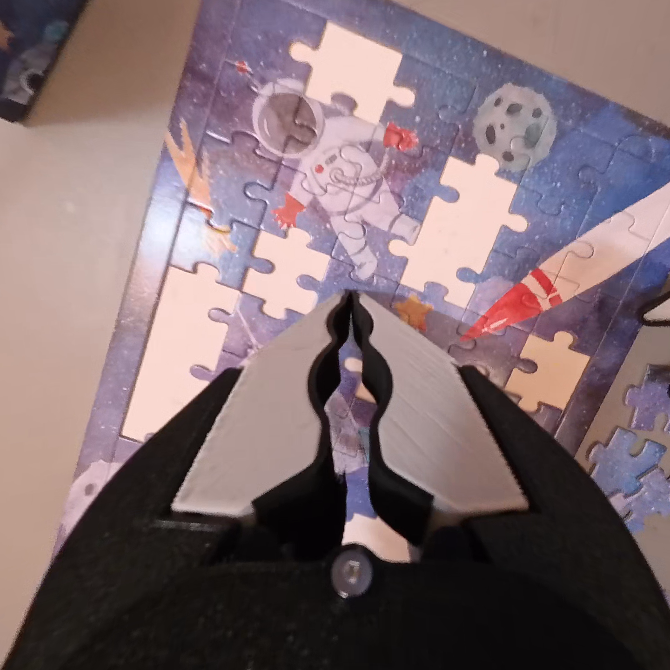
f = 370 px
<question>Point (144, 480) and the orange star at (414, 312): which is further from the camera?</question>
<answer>the orange star at (414, 312)</answer>
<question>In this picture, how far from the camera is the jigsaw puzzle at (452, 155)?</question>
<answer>14.8 cm</answer>
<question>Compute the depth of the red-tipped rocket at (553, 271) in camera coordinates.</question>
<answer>15.5 cm</answer>
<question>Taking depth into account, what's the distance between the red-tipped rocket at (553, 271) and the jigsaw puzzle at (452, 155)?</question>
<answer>6.5 cm</answer>
